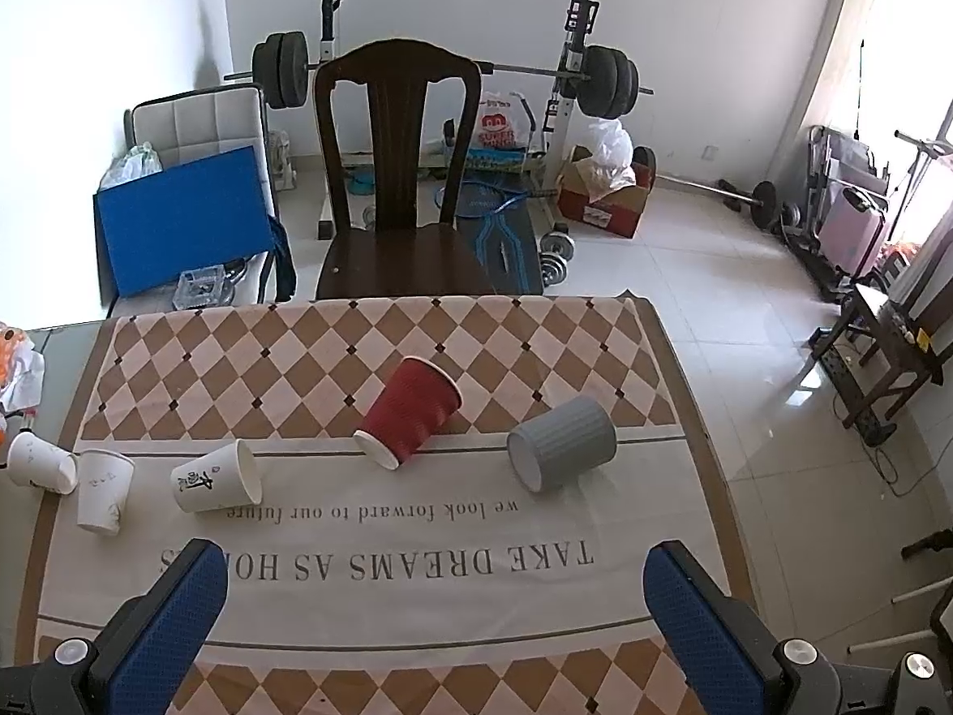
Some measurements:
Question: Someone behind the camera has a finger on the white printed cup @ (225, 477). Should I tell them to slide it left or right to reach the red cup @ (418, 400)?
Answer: right

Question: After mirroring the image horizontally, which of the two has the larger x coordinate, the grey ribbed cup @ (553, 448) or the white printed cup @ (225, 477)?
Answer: the white printed cup

